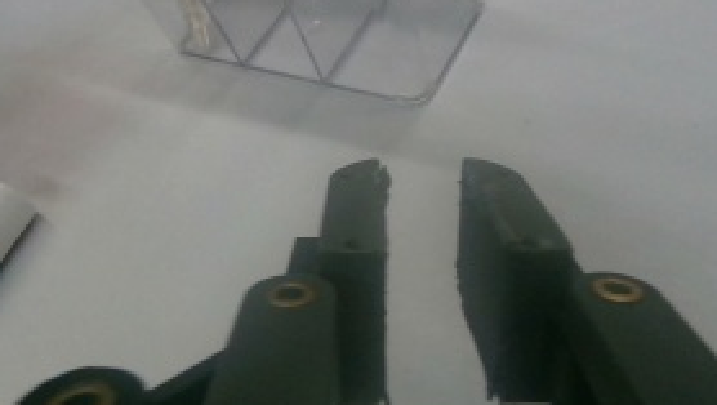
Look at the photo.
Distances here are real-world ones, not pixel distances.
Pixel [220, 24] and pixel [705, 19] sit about 17.3 centimetres from each other.
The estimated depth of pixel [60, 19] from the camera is 30.1 centimetres.
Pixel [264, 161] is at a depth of 20.5 centimetres.
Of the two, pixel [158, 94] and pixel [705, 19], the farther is pixel [158, 94].
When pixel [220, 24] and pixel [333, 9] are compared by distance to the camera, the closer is pixel [333, 9].
